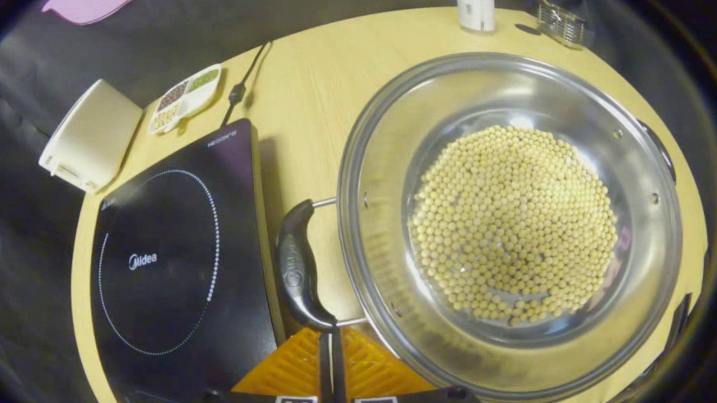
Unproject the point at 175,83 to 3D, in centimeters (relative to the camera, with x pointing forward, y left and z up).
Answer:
(42.6, 39.4, 31.1)

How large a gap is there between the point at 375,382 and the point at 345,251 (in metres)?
0.076

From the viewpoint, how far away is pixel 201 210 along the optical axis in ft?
0.624

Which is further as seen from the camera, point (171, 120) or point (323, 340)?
point (171, 120)

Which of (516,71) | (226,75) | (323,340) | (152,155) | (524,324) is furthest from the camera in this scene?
(226,75)

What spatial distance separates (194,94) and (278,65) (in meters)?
0.159

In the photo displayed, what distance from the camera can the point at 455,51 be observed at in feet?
1.001

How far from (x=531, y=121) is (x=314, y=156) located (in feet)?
0.737

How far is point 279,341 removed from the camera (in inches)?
5.42

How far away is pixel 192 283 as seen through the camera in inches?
6.36

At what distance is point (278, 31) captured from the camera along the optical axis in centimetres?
40.3

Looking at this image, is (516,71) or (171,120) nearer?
(516,71)

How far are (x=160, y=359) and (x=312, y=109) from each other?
1.102ft

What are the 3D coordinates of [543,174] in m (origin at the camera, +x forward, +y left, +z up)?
(0.196, -0.170, 0.030)

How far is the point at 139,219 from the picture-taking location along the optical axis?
202mm

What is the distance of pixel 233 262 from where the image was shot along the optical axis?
0.539ft

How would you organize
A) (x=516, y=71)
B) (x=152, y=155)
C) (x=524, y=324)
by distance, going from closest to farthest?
(x=524, y=324)
(x=516, y=71)
(x=152, y=155)

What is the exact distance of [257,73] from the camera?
0.369 meters

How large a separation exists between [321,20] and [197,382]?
0.633 meters

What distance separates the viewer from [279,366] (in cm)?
8.5

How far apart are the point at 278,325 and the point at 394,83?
8.17 inches

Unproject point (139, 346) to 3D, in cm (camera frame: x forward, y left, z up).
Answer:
(13.9, 19.6, -14.8)
